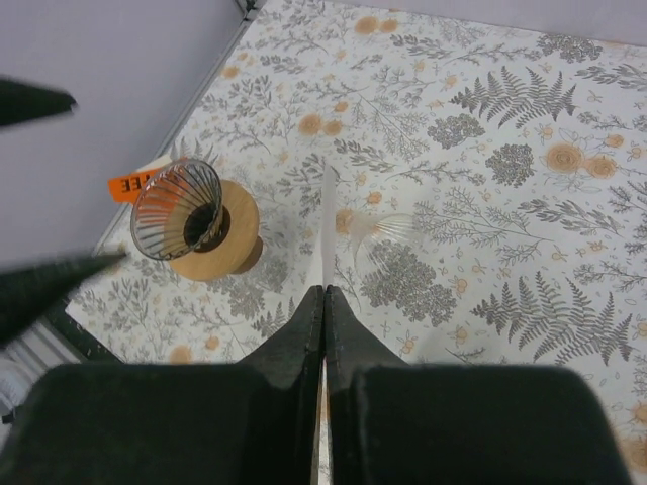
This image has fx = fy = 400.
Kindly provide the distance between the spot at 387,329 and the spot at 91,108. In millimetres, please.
602 millimetres
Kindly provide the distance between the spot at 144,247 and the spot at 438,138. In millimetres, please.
400 millimetres
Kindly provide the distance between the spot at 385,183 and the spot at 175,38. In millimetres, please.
503 millimetres
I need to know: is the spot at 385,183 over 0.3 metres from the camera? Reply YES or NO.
YES
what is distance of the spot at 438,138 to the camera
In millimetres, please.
548 millimetres
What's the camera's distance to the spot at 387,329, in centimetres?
48.5 centimetres
